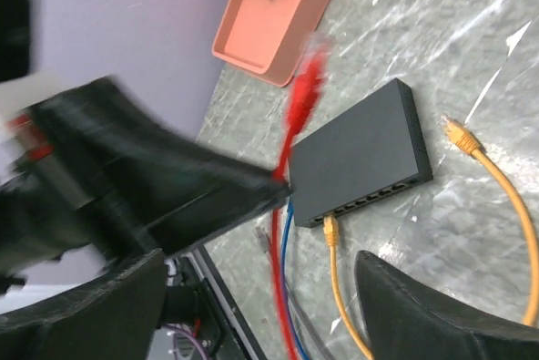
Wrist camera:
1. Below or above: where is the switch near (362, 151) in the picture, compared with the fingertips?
Above.
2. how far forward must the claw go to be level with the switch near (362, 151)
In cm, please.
19.3 cm.
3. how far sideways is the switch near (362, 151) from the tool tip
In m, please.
Right 0.093 m.
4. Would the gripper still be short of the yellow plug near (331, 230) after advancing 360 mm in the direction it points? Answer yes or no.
No.
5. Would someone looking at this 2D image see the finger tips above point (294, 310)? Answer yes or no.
Yes.
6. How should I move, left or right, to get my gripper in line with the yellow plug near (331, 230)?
Right.
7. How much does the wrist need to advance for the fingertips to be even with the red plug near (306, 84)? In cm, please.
5.5 cm.
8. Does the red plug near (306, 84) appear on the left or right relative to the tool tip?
Right.
